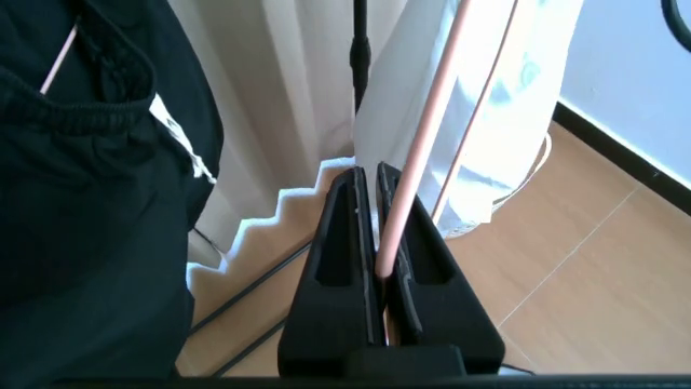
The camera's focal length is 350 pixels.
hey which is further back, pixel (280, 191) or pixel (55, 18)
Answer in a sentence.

Pixel (280, 191) lies farther out.

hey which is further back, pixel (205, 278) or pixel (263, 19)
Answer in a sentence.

Pixel (205, 278) lies farther out.

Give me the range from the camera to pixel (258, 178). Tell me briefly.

Somewhere near 117.8 cm.

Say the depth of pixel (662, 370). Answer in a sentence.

I'd estimate 102.9 cm.

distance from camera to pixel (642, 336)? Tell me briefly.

About 109.0 cm from the camera.

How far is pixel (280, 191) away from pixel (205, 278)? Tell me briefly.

42.0 cm

